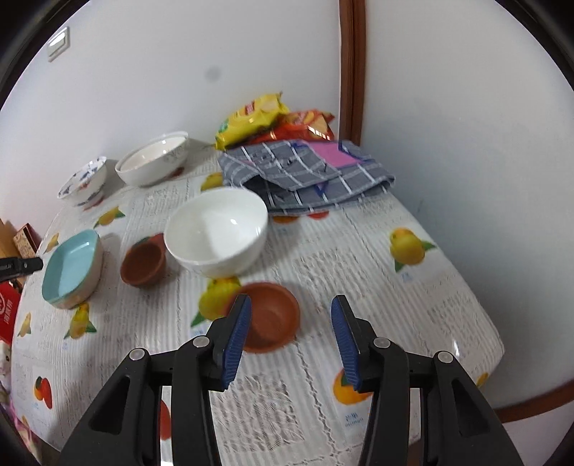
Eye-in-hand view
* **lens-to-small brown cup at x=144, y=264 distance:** 25.2 cm.
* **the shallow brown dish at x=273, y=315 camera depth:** 21.1 cm.
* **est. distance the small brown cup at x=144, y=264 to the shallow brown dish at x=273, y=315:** 19.2 cm.
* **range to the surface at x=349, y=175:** 33.6 cm.
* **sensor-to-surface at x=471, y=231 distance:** 31.4 cm.
